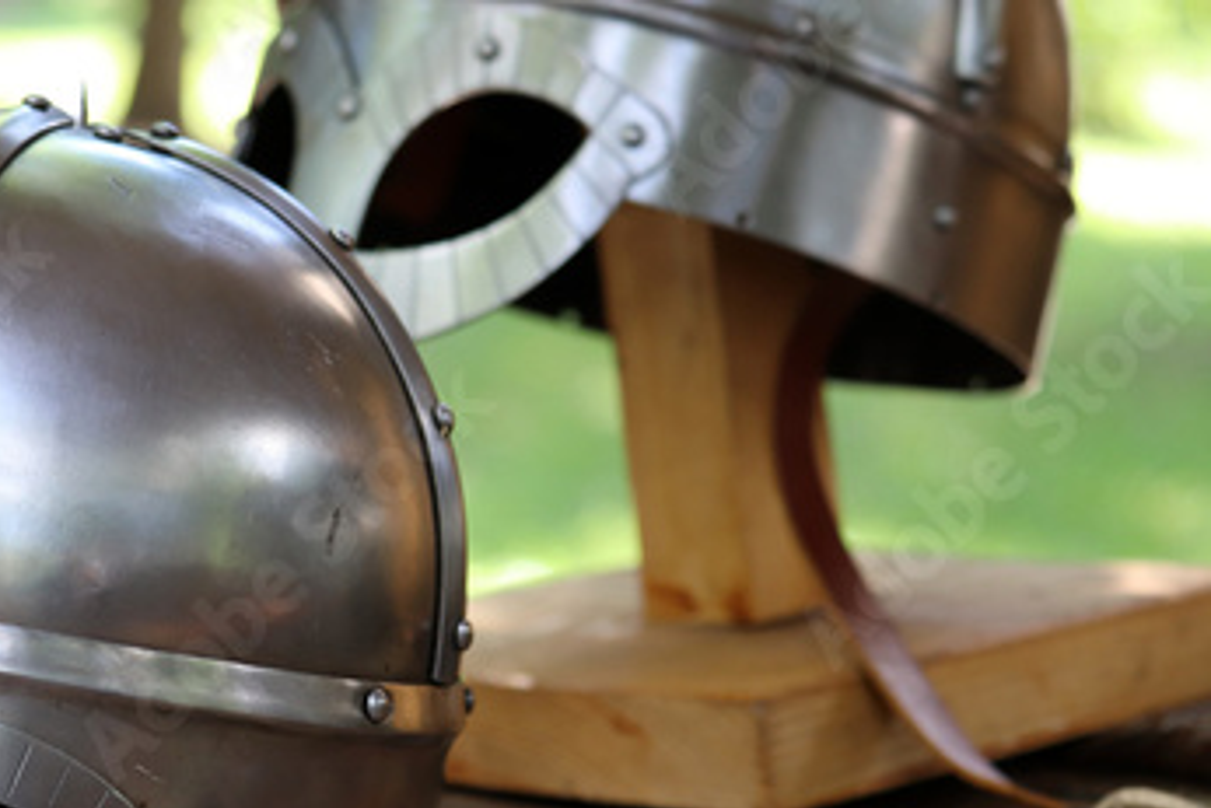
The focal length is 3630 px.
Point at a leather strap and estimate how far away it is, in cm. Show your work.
Pixel: (845, 568)
Edges: (789, 344), (992, 792)
Size in pixels = sqrt((992 - 789)^2 + (792 - 344)^2) = 492 px
Real size ≈ 15.6 cm
Depth = focal length * real size / size in pixels = 3630 * 15.6 / 492 = 115.1 cm
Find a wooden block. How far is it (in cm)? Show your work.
Pixel: (705, 414)
Edges: (684, 218), (729, 620)
Size in pixels = sqrt((729 - 684)^2 + (620 - 218)^2) = 405 px
Real size ≈ 13.5 cm
Depth = focal length * real size / size in pixels = 3630 * 13.5 / 405 = 121.0 cm
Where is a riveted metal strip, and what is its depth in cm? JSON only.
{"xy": [1, 659], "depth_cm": 81.6}
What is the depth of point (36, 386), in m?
0.827
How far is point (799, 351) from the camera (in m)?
1.196
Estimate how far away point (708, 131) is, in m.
1.105
